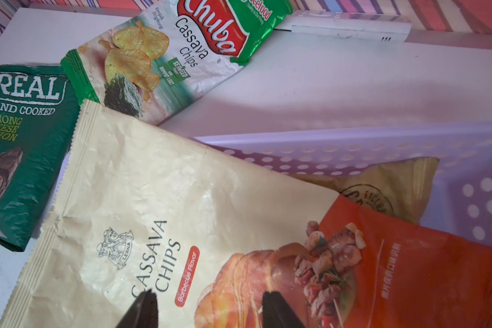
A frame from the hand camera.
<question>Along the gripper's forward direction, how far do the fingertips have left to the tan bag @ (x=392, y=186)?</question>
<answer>8.3 centimetres</answer>
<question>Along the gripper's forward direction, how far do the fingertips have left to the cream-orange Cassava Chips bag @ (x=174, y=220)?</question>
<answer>7.0 centimetres</answer>
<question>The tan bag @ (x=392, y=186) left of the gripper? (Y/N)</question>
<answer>N</answer>
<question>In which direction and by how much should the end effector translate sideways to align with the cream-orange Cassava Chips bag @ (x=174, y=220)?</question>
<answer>left 3.0 centimetres</answer>
